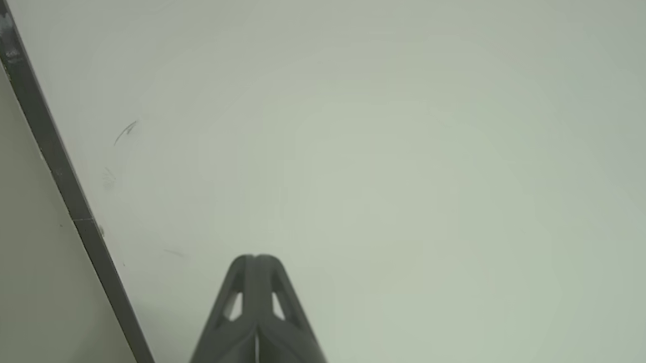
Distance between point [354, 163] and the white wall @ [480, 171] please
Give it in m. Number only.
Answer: 0.210
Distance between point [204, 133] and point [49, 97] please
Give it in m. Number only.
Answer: 0.268
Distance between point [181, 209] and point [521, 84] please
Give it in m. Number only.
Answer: 0.601
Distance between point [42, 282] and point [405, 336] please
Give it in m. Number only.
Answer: 0.723
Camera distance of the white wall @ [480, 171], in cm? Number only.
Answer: 73.2
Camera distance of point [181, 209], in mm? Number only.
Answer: 741
